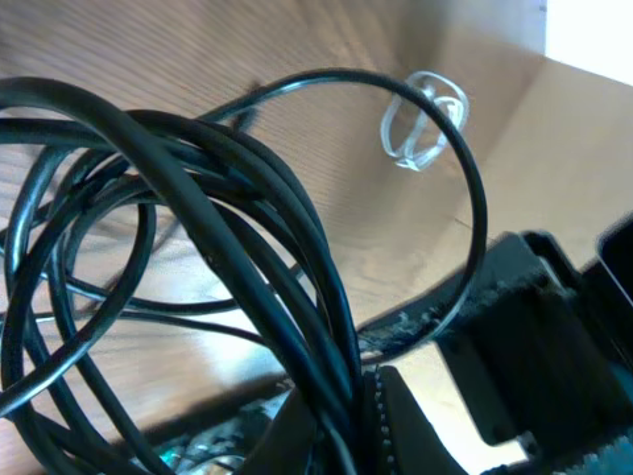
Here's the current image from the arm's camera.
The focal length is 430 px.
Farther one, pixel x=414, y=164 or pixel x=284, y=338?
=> pixel x=414, y=164
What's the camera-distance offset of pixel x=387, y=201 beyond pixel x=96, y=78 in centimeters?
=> 38.1 centimetres
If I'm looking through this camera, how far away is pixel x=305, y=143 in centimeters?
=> 38.0 centimetres
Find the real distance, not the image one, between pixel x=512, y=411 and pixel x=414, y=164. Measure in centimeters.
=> 48.1 centimetres
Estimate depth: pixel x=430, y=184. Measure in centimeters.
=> 71.2 centimetres
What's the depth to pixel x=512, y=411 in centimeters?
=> 16.4 centimetres
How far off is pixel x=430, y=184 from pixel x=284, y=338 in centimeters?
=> 67.6 centimetres
